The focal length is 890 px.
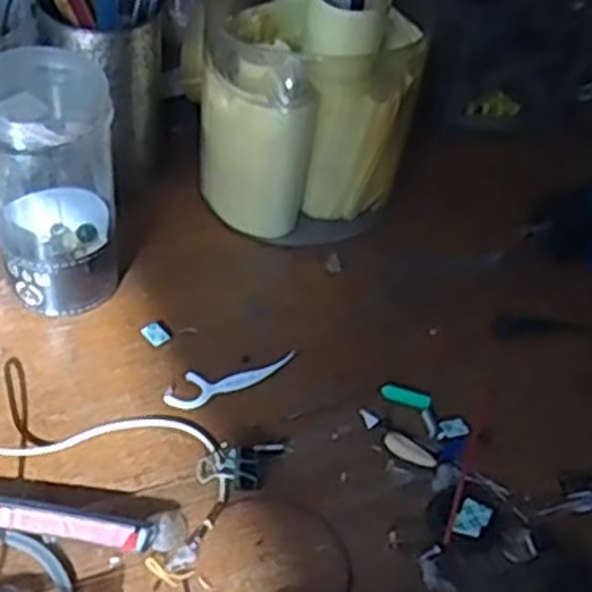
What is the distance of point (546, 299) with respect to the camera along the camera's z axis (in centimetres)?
51.4

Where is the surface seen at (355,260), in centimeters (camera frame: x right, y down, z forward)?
(3.5, -2.1, 53.9)

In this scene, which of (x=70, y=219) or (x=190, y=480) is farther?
(x=70, y=219)

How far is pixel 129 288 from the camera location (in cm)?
50.1

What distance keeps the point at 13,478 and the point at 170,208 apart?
213 millimetres

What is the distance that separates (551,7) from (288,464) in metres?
0.354

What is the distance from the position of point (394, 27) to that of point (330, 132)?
0.083 metres

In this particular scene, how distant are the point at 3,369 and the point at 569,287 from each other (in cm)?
31.6

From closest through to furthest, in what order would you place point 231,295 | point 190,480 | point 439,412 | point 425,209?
1. point 190,480
2. point 439,412
3. point 231,295
4. point 425,209

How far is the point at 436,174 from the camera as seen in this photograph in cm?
59.9

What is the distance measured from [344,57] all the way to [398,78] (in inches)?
1.33

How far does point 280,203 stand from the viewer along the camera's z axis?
536 mm

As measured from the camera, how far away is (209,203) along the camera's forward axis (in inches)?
21.74

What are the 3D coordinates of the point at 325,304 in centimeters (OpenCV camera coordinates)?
(1.6, 0.5, 50.7)

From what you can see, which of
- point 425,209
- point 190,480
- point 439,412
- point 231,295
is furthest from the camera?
point 425,209

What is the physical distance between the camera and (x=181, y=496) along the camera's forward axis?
0.402m

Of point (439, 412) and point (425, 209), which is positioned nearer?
point (439, 412)

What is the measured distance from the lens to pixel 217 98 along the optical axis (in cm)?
50.1

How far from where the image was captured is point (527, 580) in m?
0.388

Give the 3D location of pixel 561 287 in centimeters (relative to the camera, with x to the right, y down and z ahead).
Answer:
(15.0, -0.4, 52.1)

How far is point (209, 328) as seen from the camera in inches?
19.03

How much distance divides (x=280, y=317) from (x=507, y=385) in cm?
12.6

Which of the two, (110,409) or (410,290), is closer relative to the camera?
(110,409)
